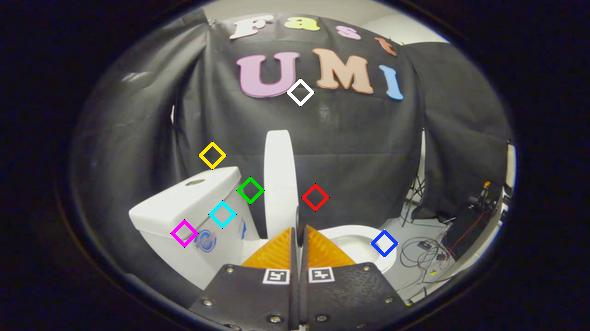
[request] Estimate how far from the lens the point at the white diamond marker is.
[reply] It's roughly 639 millimetres from the lens.
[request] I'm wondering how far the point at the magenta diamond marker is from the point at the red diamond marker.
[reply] Somewhere around 678 millimetres.
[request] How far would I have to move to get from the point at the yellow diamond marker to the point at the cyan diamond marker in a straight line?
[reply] approx 514 millimetres
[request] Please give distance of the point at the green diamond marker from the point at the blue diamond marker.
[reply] Best guess: 637 millimetres.
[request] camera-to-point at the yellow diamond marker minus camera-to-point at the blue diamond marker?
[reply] 253 millimetres.
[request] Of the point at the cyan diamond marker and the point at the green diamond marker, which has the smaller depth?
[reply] It looks like the point at the cyan diamond marker is nearer.
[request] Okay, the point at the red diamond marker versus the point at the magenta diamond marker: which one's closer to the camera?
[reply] That's the point at the magenta diamond marker.
